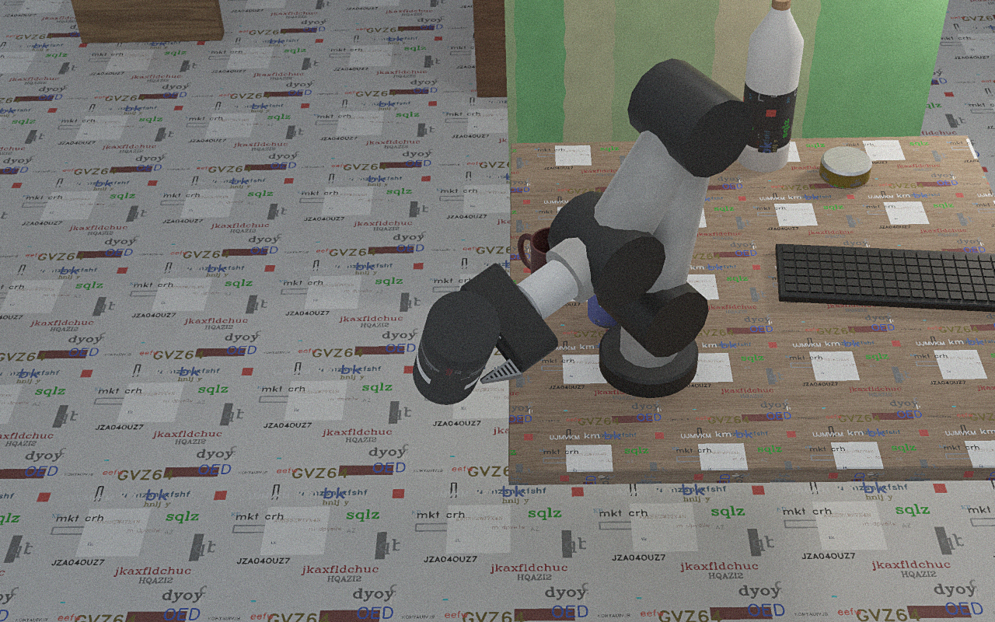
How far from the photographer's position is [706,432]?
187.5 cm

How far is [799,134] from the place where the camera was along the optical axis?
2.735 metres

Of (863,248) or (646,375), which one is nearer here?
(646,375)

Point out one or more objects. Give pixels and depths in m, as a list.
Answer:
- bottle (455, 347): 1.581 m

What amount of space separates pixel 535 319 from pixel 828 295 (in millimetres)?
559

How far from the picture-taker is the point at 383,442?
276.5cm

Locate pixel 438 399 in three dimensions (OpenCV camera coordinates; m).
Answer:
(-0.077, 0.116, 1.771)

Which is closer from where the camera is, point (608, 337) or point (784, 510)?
point (608, 337)

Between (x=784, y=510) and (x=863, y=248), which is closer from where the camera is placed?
(x=863, y=248)

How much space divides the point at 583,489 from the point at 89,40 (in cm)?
225.7

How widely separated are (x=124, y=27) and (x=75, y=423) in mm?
1588

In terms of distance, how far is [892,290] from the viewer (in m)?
2.064

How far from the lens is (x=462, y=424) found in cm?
279.5

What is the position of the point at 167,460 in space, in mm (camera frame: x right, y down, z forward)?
(-671, 304, 2743)

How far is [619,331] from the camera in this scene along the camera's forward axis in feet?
6.512

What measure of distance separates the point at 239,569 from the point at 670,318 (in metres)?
1.103

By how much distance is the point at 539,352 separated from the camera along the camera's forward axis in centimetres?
173.6

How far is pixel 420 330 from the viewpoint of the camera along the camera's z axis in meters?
3.018
